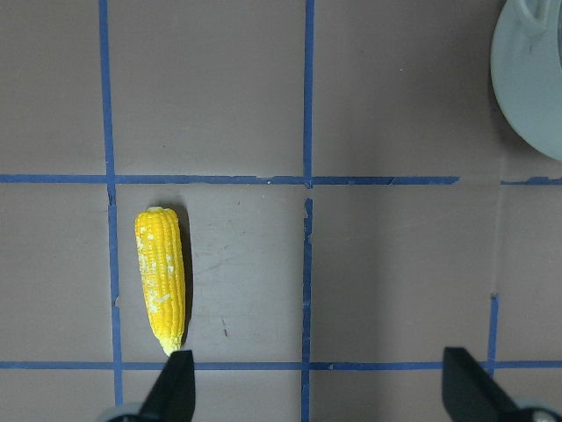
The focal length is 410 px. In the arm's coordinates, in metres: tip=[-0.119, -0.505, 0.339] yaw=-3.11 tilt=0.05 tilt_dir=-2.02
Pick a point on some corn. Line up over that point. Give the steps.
Corn: pixel (156, 229)
Where the gripper would land: (289, 239)
Gap right in the picture: about -0.150 m
Gap up in the picture: about 0.022 m
Picture right, in the arm's axes = (cos(yaw), sin(yaw)) = (cos(-3.11), sin(-3.11)) = (-1.000, -0.032)
Picture up, in the arm's axes = (-sin(yaw), cos(yaw)) = (0.032, -1.000)
Move = gap right * picture right + gap up * picture up = -0.150 * (-1.000, -0.032) + 0.022 * (0.032, -1.000) = (0.151, -0.017) m
New position = tip + move = (-0.119, -0.505) + (0.151, -0.017) = (0.032, -0.522) m
Length of the move = sqrt(0.151^2 + (-0.017)^2) = 0.152 m
Already lined up (within 0.02 m)? 0.152 >= 0.02, so no
